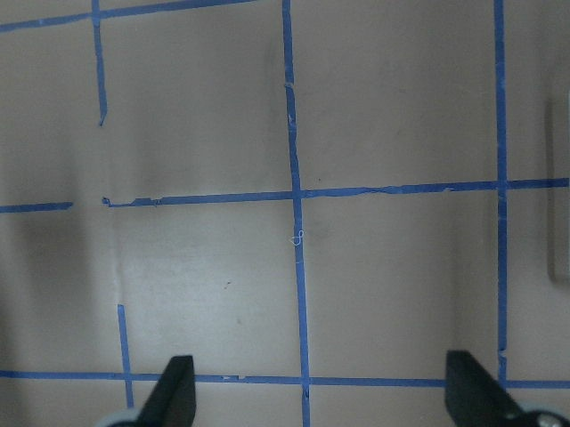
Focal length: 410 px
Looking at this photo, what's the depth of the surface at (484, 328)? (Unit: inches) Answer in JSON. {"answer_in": 19.5}
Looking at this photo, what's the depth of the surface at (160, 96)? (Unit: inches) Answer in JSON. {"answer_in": 20.5}
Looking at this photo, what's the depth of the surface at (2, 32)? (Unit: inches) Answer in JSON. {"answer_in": 21.4}
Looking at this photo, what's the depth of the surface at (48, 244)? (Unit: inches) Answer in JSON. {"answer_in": 22.2}
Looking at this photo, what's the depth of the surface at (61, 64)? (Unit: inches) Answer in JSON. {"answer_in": 21.1}
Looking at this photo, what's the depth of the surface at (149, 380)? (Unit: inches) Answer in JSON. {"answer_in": 22.2}
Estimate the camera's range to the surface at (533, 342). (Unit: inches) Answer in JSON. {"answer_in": 19.2}
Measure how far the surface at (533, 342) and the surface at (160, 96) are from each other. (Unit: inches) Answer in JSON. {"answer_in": 21.4}
